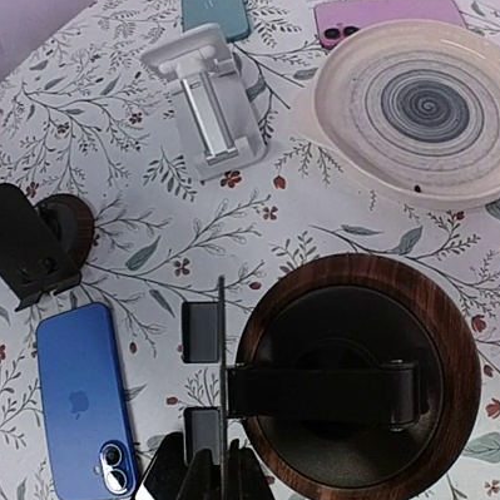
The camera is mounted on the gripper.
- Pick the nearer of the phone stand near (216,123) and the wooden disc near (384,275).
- The wooden disc
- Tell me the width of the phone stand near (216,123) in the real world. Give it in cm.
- 6.5 centimeters
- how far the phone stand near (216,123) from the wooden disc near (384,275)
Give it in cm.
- 21.3 centimeters
